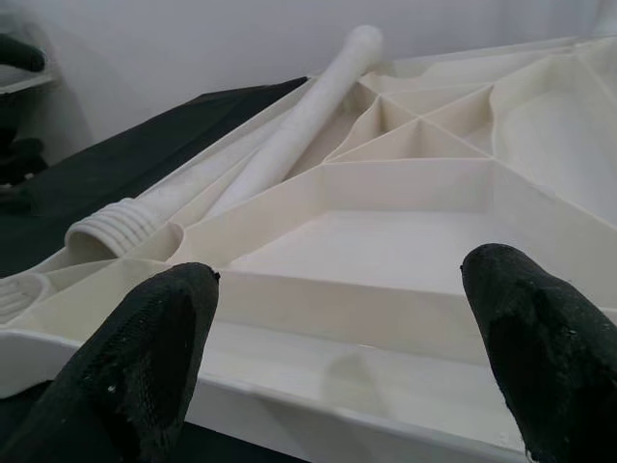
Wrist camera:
**Question:** What's the camera depth reading for point (101,31)? I need it in m. A rough figure will do. Tell me briefly.
**Answer:** Close to 0.82 m.

**Question:** What distance separates point (82,273) from the camera? I need it in m. A rough figure will do. Answer in a sentence.
**Answer:** It's roughly 0.18 m from the lens.

**Question:** Check if point (285,175) is closer to camera than point (132,246). Reply YES or NO.
**Answer:** NO.

**Question:** i need the depth for point (65,256)
I need it in m. A rough figure will do. Answer in a sentence.
**Answer:** It's about 0.21 m away.

**Question:** Report the depth value at point (305,248). I need it in m. A rough figure will do. Tell me briefly.
**Answer:** 0.22 m or so.

